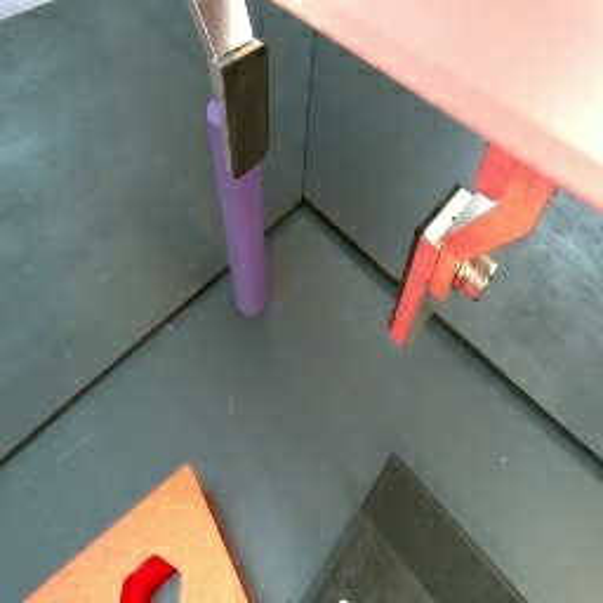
How far from the camera would you say the spot at pixel (382,208) is (m)? Just the number. -> 0.360
What's the depth of the peg located at (246,224) in this frame (m)? Just the number. -> 0.280
From this vantage point, how far off is the spot at pixel (333,191) (m)? Just the number. -> 0.388
Is the spot at pixel (394,392) less than 0.2 m away from where the picture was taken? -> No.
